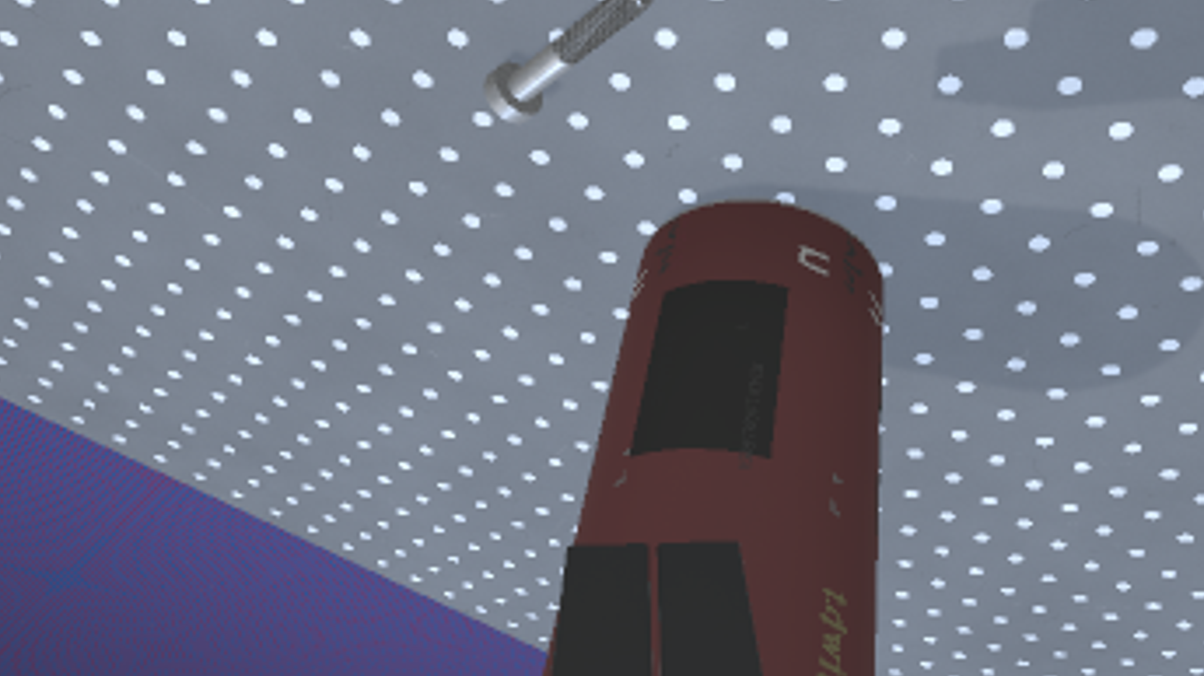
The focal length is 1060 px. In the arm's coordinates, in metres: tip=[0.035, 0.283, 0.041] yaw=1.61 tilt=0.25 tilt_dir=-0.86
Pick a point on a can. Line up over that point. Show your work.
Can: at (768, 471)
Spot straight below the gripper: (741, 74)
Offset right in the picture ≈ 0.013 m
Offset up in the picture ≈ -0.029 m
Picture right, in the arm's axes = (cos(yaw), sin(yaw)) = (cos(1.61), sin(1.61)) = (-0.039, 0.999)
Picture up, in the arm's axes = (-sin(yaw), cos(yaw)) = (-0.999, -0.039)
Move = offset right × picture right + offset up × picture up = 0.013 × (-0.039, 0.999) + (-0.029) × (-0.999, -0.039) = (0.028, 0.014) m
Goal = tip + move = (0.035, 0.283) + (0.028, 0.014) = (0.063, 0.297) m
Distance to move = √(0.028² + 0.014²) = 0.031 m
Already lined up (within 0.02 m)? 0.031 ≥ 0.02, so no
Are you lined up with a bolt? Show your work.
Bolt: at (523, 82)
Spot straight below the gripper: (741, 74)
Offset right in the picture ≈ -0.040 m
Offset up in the picture ≈ 0.000 m
Picture right, in the arm's axes = (cos(yaw), sin(yaw)) = (cos(1.61), sin(1.61)) = (-0.039, 0.999)
Picture up, in the arm's axes = (-sin(yaw), cos(yaw)) = (-0.999, -0.039)
Move = offset right × picture right + offset up × picture up = -0.040 × (-0.039, 0.999) + 0.000 × (-0.999, -0.039) = (0.002, -0.040) m
Goal = tip + move = (0.035, 0.283) + (0.002, -0.040) = (0.037, 0.243) m
Distance to move = √(0.002² + (-0.040)²) = 0.040 m
Lined up (within 0.02 m)? 0.040 ≥ 0.02, so no
